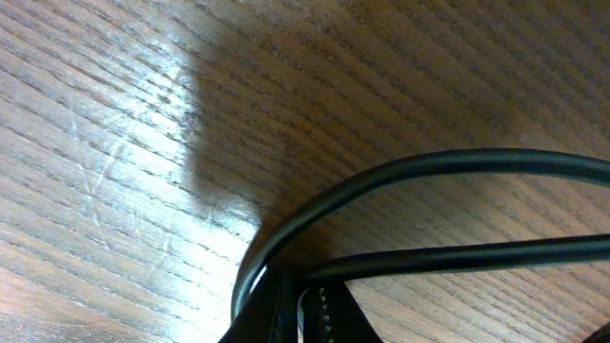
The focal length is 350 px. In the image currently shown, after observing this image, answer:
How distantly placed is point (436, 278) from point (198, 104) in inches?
3.03

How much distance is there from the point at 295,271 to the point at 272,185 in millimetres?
27

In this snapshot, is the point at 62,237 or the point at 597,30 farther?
the point at 62,237

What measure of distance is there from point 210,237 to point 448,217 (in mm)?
60

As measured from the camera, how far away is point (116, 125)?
0.07 meters

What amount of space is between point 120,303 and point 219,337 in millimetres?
31

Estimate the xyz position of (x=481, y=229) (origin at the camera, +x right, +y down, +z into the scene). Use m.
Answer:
(0.045, 0.015, 0.088)

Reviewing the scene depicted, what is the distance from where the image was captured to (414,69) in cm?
6.9

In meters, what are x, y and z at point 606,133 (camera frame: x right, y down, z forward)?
(0.067, -0.009, 0.077)

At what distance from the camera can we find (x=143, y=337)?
106 millimetres

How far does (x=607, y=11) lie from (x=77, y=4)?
0.327ft

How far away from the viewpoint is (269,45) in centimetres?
6.7

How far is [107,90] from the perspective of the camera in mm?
70

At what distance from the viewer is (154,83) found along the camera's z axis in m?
0.07

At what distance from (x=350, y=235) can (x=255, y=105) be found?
0.133 ft

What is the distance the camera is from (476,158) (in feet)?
0.25

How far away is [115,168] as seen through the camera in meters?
0.08

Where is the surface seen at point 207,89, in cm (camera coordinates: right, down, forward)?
(-2.0, -1.7, 7.0)

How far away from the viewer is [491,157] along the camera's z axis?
3.03 inches

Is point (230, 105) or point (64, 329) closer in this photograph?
point (230, 105)

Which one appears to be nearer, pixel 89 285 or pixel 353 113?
pixel 353 113
